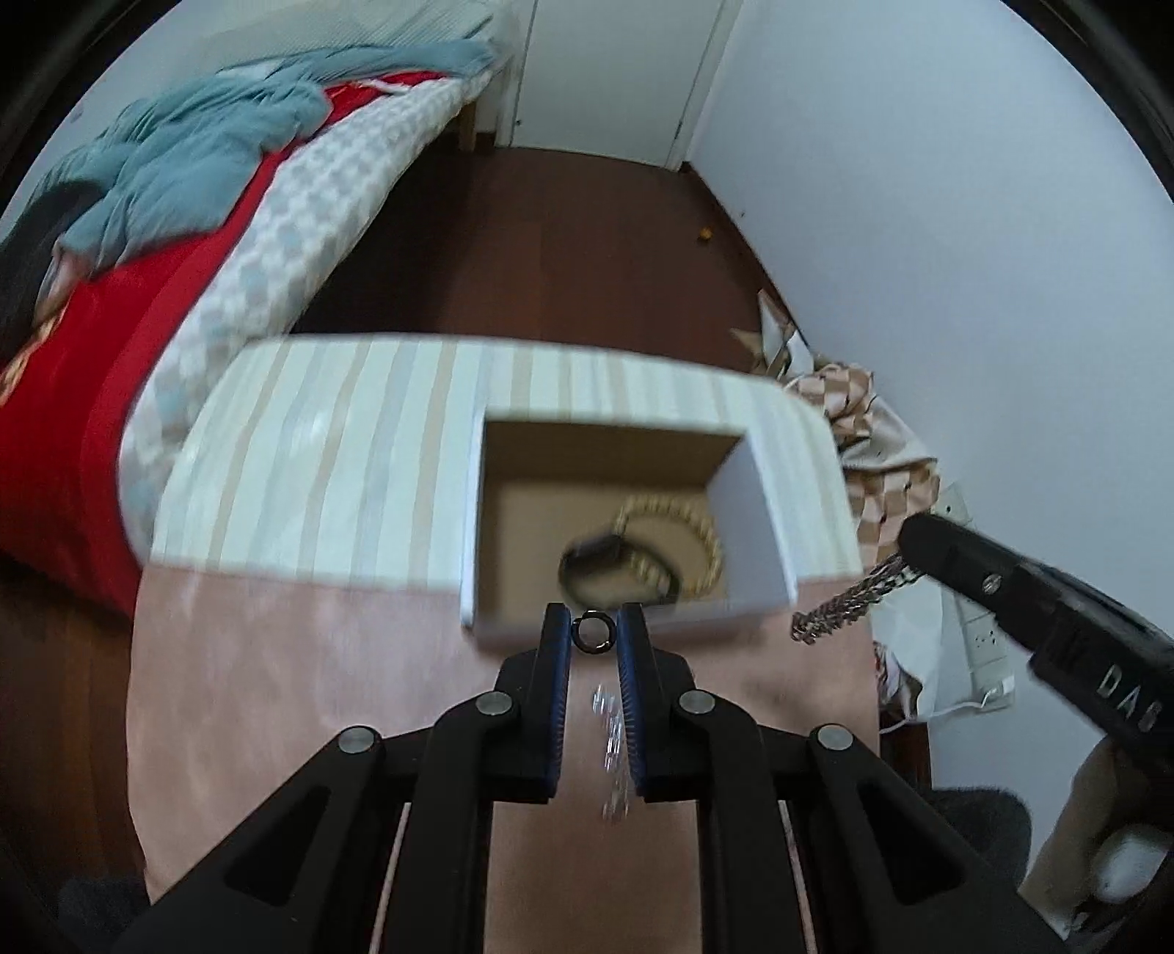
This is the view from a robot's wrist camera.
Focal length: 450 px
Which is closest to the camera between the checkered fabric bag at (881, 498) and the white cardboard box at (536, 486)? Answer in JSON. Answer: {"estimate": "white cardboard box"}
